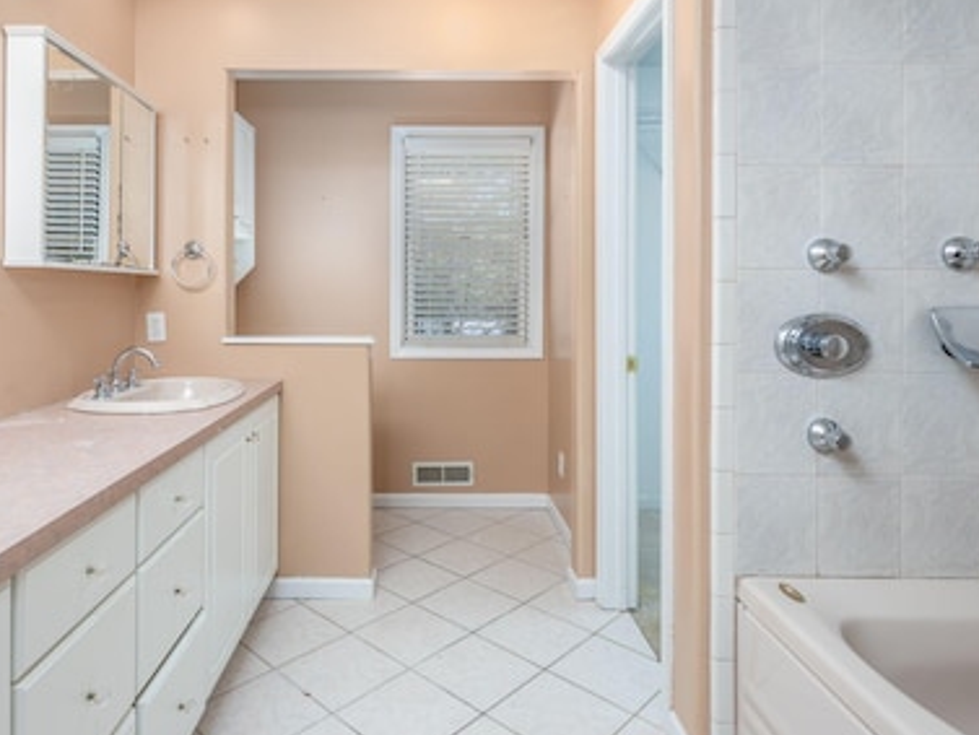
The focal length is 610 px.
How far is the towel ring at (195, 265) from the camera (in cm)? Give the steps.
Edges: (194, 239), (194, 292)
Actual size ~ 20.5 cm
Apparent size = 292 - 239 = 53 px
Depth = focal length * actual size / apparent size = 610 * 20.5 / 53 = 235.9 cm
